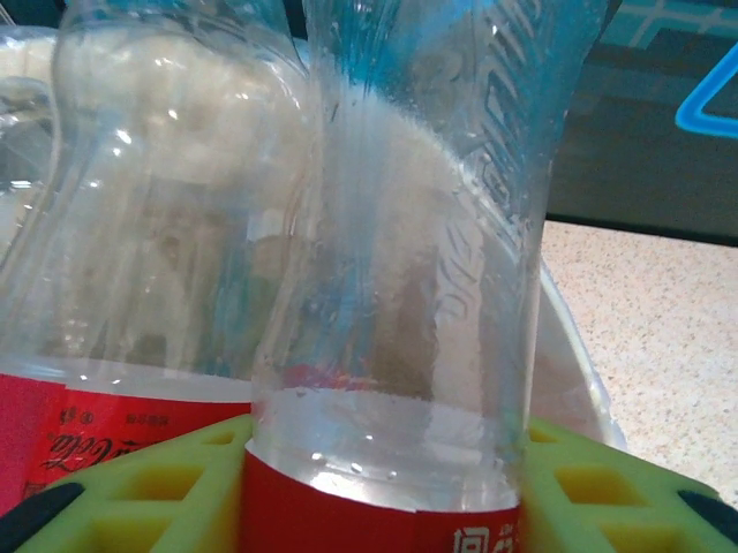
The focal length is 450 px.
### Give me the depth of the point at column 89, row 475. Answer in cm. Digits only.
6.6

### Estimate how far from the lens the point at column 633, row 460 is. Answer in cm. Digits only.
7.1

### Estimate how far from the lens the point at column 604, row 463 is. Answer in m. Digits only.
0.069

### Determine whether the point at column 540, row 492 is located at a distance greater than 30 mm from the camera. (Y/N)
Y

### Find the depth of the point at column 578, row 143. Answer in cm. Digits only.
39.6

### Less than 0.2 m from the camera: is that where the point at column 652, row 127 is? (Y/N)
N

